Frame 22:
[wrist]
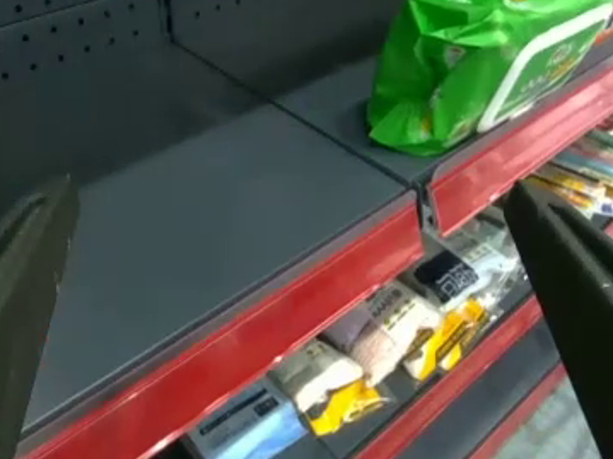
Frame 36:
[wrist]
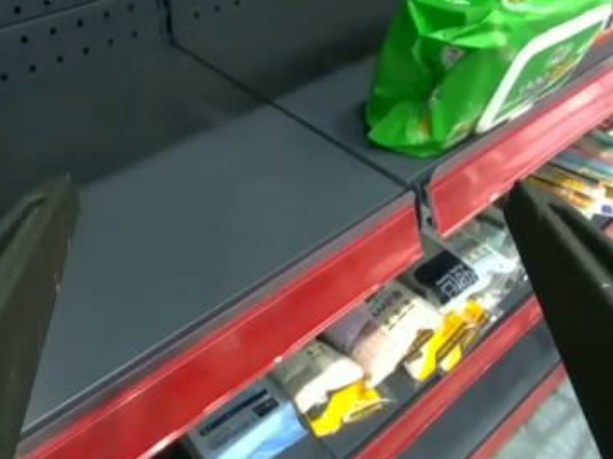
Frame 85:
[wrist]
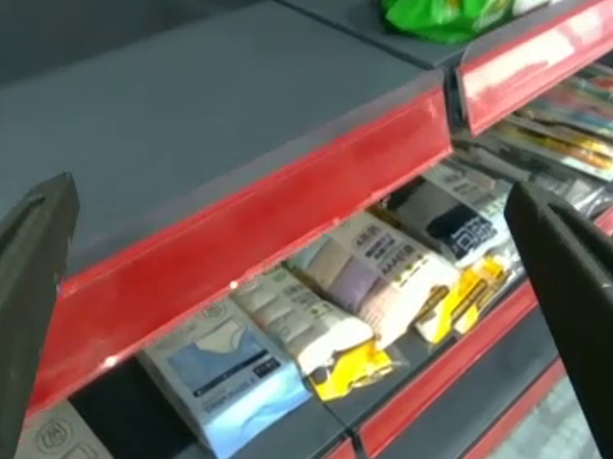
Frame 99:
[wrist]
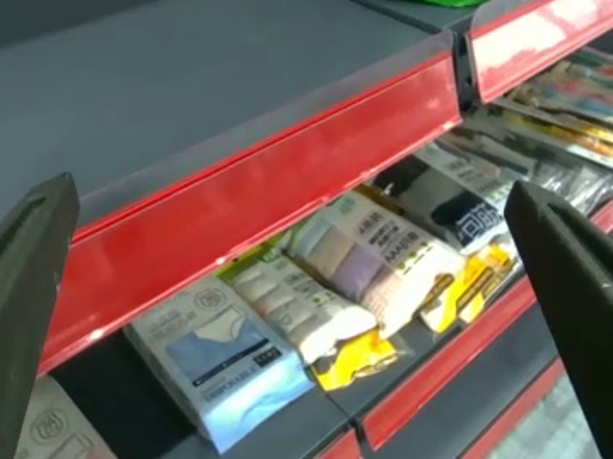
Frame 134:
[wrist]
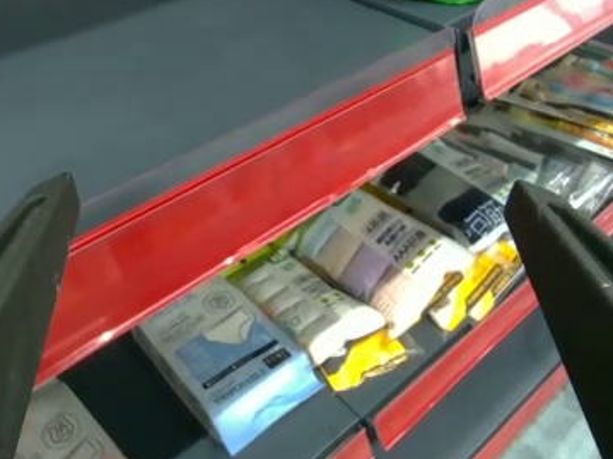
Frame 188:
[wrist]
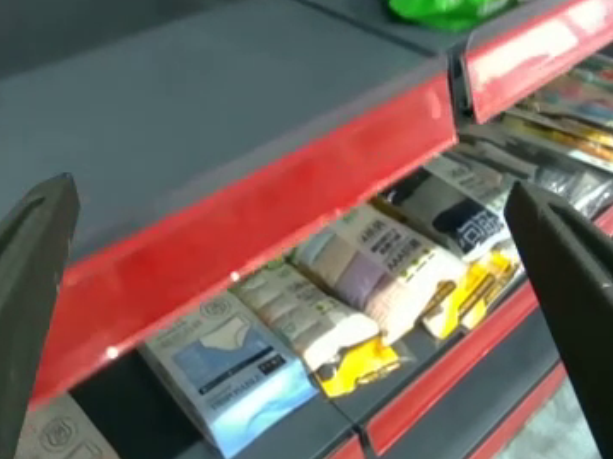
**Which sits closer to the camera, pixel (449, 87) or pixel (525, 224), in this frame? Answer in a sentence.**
Of pixel (449, 87) and pixel (525, 224), the one in front from the camera's view is pixel (525, 224).

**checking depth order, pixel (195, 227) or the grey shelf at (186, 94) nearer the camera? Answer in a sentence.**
Of pixel (195, 227) and the grey shelf at (186, 94), the lower depth value goes to pixel (195, 227).

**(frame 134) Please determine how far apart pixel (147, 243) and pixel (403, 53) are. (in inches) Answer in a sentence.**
Measured point to point, pixel (147, 243) and pixel (403, 53) are 6.2 in apart.

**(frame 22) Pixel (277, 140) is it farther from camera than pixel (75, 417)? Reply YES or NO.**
YES

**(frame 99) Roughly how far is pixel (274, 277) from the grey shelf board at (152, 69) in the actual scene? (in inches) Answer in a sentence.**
Taking depth into account, pixel (274, 277) and the grey shelf board at (152, 69) are 17.4 in apart.

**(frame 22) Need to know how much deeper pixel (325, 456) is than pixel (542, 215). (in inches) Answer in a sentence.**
Depth-wise, pixel (325, 456) exceeds pixel (542, 215) by 22.0 in.

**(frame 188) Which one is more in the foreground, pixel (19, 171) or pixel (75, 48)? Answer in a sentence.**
Checking pixel (19, 171) against pixel (75, 48), the one with less depth is pixel (19, 171).

